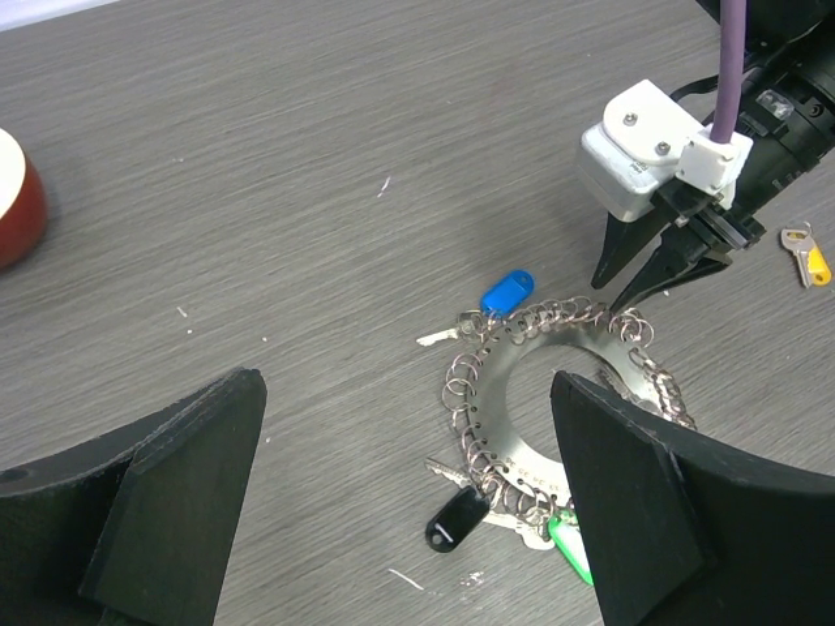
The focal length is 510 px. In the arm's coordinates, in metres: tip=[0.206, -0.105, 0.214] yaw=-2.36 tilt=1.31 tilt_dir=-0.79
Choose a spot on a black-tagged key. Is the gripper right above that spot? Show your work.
Black-tagged key: at (462, 514)
Where the gripper would land: (407, 473)
Error right in the picture ≈ 0.035 m
Error up in the picture ≈ -0.025 m
Picture right, in the arm's axes = (cos(yaw), sin(yaw)) = (cos(-2.36), sin(-2.36)) = (-0.710, -0.704)
Picture up, in the arm's axes = (-sin(yaw), cos(yaw)) = (0.704, -0.710)
Move = error right × picture right + error up × picture up = 0.035 × (-0.710, -0.704) + (-0.025) × (0.704, -0.710) = (-0.042, -0.007) m
Goal = tip + move = (0.206, -0.105) + (-0.042, -0.007) = (0.164, -0.112) m
Distance to move = √((-0.042)² + (-0.007)²) = 0.043 m
Lined up (within 0.02 m)? 0.043 ≥ 0.02, so no
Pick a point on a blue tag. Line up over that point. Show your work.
Blue tag: at (514, 287)
Where the gripper would land: (407, 473)
Error right in the picture ≈ 0.081 m
Error up in the picture ≈ 0.134 m
Picture right, in the arm's axes = (cos(yaw), sin(yaw)) = (cos(-2.36), sin(-2.36)) = (-0.710, -0.704)
Picture up, in the arm's axes = (-sin(yaw), cos(yaw)) = (0.704, -0.710)
Move = error right × picture right + error up × picture up = 0.081 × (-0.710, -0.704) + 0.134 × (0.704, -0.710) = (0.037, -0.152) m
Goal = tip + move = (0.206, -0.105) + (0.037, -0.152) = (0.243, -0.257) m
Distance to move = √(0.037² + (-0.152)²) = 0.156 m
Lined up already (within 0.02 m)? 0.156 ≥ 0.02, so no
